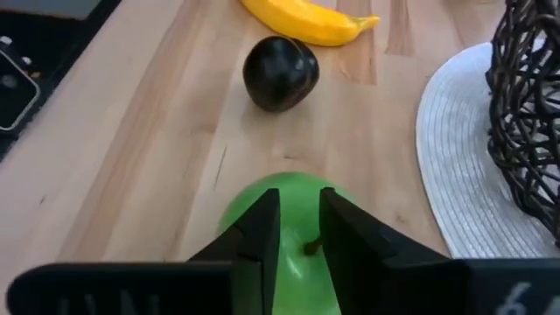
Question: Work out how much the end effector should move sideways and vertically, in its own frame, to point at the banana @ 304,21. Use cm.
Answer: 1.4cm right / 8.1cm up

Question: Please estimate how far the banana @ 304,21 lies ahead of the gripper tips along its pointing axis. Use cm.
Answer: 20.2cm

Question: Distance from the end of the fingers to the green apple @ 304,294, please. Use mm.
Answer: 35mm

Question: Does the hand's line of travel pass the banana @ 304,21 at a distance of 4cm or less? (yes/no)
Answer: No

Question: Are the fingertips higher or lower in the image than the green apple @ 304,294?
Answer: Higher

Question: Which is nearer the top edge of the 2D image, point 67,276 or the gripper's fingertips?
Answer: The gripper's fingertips

